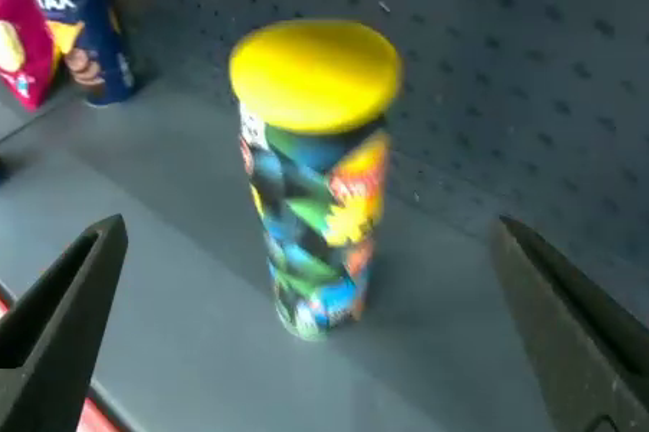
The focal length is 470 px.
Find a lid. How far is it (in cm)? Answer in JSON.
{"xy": [315, 66], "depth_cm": 18.8}
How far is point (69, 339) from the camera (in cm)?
9.0
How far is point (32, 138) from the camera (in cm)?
50.4
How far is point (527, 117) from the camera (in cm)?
29.8
